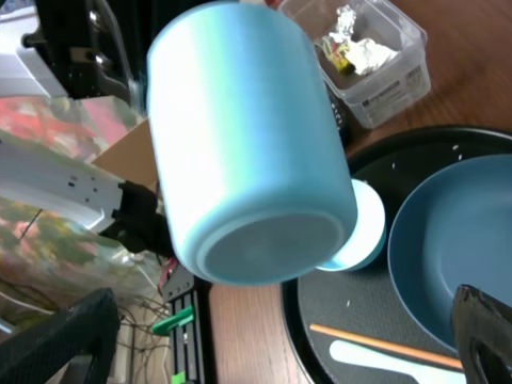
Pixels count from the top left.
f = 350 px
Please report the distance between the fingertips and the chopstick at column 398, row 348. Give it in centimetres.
32
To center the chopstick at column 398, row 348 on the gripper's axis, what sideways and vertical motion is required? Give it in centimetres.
12 to the right; 23 down
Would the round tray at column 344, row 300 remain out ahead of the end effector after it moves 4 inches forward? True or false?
True.
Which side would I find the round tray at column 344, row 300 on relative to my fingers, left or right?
right
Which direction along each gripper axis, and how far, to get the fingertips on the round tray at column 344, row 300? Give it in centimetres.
7 to the right; 23 down; 26 forward
